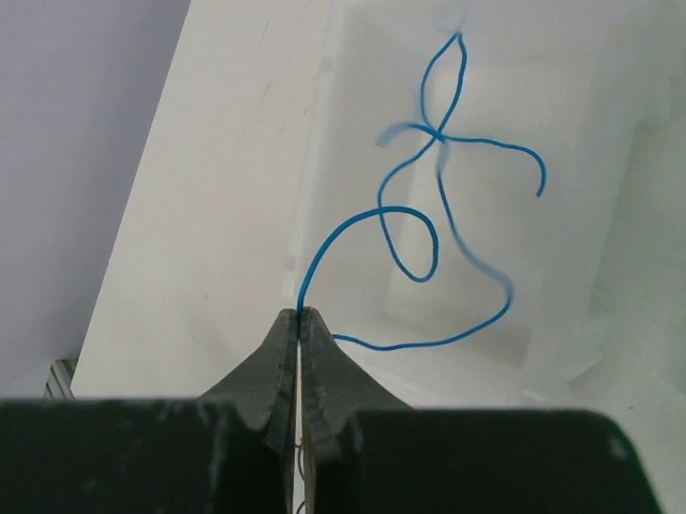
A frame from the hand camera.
- distance from camera to pixel (x=174, y=338): 40 cm
- pixel (x=478, y=256)–pixel (x=174, y=338) distance: 29 cm
- pixel (x=478, y=256) depth (from camera): 24 cm
